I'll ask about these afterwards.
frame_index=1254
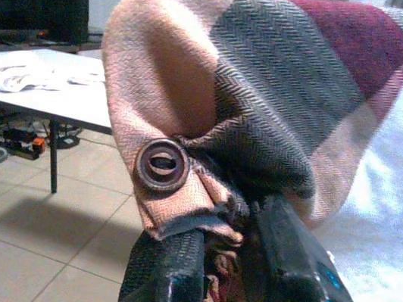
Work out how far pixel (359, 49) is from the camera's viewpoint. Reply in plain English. Depth: 9.3 cm.
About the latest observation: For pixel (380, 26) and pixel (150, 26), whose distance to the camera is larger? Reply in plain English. Pixel (380, 26) is more distant.
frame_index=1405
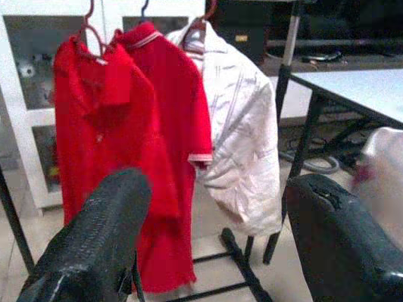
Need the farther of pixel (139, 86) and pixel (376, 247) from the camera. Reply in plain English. Pixel (139, 86), by depth.
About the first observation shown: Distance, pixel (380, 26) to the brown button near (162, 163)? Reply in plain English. approx 8.1 cm
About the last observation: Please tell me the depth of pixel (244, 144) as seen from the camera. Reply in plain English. 68.4 cm.
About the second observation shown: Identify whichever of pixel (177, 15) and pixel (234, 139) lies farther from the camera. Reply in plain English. That's pixel (177, 15).
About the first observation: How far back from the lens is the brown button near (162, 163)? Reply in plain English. Approximately 6.9 cm.
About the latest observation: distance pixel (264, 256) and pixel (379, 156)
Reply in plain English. Approximately 79.7 cm.
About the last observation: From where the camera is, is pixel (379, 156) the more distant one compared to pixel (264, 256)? no
